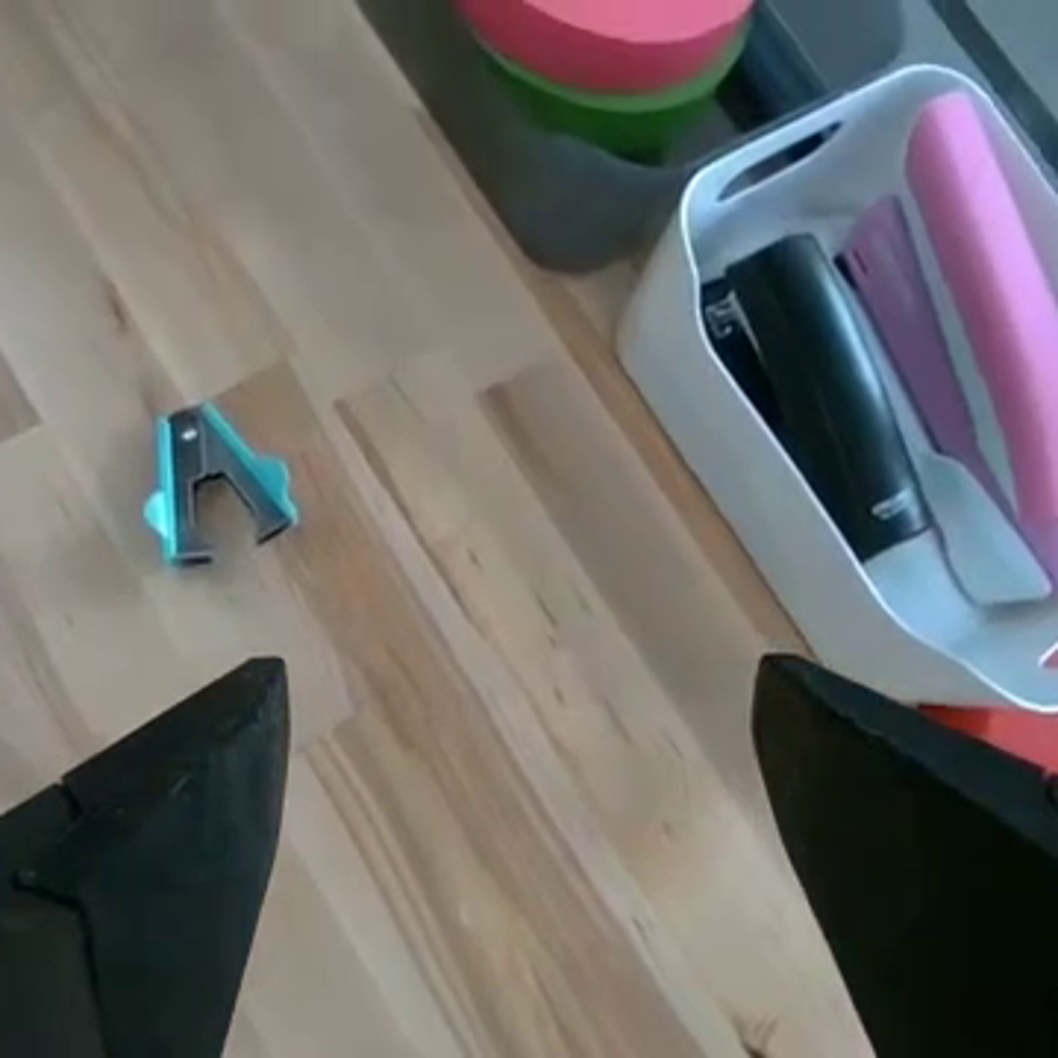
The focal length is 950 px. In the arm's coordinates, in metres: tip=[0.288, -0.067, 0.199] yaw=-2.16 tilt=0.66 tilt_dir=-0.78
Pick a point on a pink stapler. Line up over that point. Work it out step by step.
Pink stapler: at (1003, 327)
Where the gripper would land: (382, 767)
Offset right in the picture ≈ 0.199 m
Offset up in the picture ≈ 0.141 m
Picture right, in the arm's axes = (cos(yaw), sin(yaw)) = (cos(-2.16), sin(-2.16)) = (-0.556, -0.831)
Picture up, in the arm's axes = (-sin(yaw), cos(yaw)) = (0.831, -0.556)
Move = offset right × picture right + offset up × picture up = 0.199 × (-0.556, -0.831) + 0.141 × (0.831, -0.556) = (0.007, -0.244) m
Target = tip + move = (0.288, -0.067) + (0.007, -0.244) = (0.295, -0.311) m
Length of the move = √(0.007² + (-0.244)²) = 0.244 m
Lined up to begin with (within 0.02 m)? 0.244 ≥ 0.02, so no
